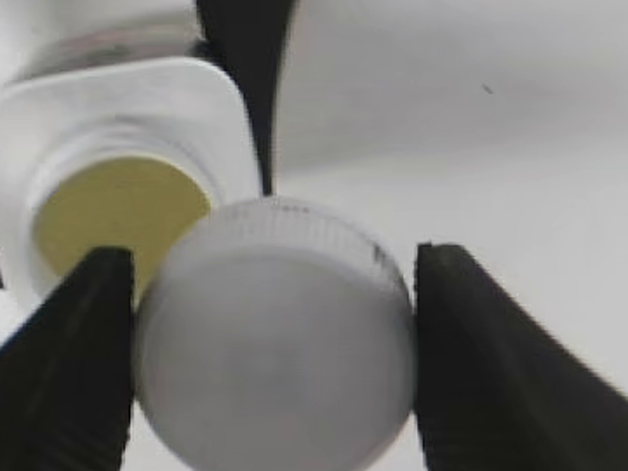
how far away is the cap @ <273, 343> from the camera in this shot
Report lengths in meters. 0.11 m.
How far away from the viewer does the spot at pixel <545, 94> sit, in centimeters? 28 cm.
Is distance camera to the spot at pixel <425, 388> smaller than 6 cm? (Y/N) N.
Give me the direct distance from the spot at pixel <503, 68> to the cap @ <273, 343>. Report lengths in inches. 8 in.
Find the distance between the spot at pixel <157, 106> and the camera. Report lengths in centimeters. 17 cm.
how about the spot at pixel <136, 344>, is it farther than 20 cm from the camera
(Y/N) N.
